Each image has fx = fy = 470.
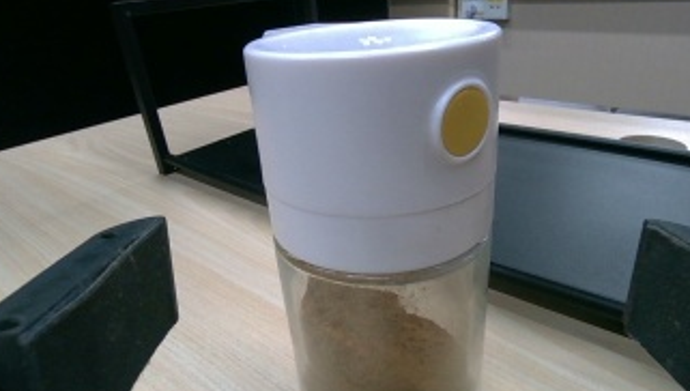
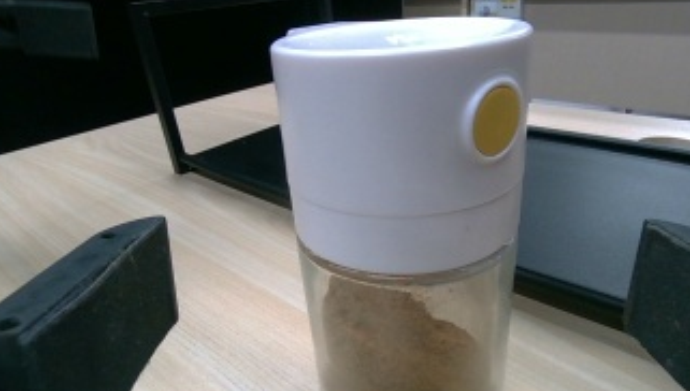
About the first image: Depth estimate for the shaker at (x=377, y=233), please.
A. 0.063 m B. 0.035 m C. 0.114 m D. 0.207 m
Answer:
C
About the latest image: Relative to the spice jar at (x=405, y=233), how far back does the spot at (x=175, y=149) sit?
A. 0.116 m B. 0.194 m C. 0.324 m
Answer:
C
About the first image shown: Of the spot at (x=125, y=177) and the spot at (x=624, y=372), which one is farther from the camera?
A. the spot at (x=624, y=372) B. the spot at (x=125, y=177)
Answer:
B
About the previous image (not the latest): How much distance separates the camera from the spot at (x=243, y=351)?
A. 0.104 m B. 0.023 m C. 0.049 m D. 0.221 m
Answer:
D
